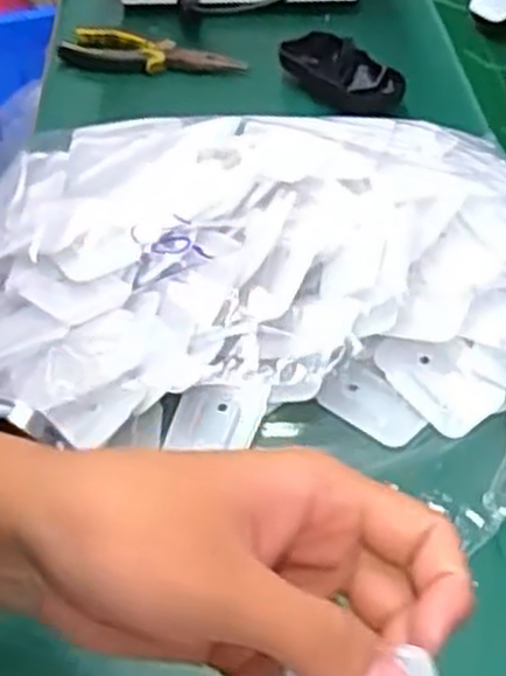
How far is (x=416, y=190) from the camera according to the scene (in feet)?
1.72

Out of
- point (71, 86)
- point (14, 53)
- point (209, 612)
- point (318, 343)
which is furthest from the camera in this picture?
point (14, 53)

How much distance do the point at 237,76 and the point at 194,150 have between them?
219 millimetres

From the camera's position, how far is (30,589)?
290mm

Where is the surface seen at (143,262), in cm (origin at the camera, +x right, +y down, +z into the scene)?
(-5.9, -4.1, 50.9)

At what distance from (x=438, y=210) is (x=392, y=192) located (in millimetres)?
29

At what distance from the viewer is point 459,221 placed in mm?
517

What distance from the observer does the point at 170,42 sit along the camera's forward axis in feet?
2.52

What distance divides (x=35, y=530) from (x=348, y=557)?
9.5 cm

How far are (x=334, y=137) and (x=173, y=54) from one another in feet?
0.89

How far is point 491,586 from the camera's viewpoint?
0.42 meters

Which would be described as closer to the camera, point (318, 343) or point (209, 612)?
point (209, 612)

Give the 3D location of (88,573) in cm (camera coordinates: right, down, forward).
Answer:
(-4.5, 6.5, 25.6)

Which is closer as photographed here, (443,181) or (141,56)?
(443,181)

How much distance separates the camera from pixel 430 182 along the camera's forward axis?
1.718 feet

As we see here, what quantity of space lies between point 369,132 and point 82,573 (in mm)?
379

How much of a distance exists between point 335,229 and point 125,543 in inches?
12.30

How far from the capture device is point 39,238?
1.725ft

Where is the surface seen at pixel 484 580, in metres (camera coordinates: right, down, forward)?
(0.108, 0.113, 0.423)

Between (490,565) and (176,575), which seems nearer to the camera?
(176,575)

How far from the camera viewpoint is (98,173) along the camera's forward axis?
556 millimetres

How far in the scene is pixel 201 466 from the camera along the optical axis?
0.27 m

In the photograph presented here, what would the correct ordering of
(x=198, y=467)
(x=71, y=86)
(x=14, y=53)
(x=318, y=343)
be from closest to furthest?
(x=198, y=467), (x=318, y=343), (x=71, y=86), (x=14, y=53)
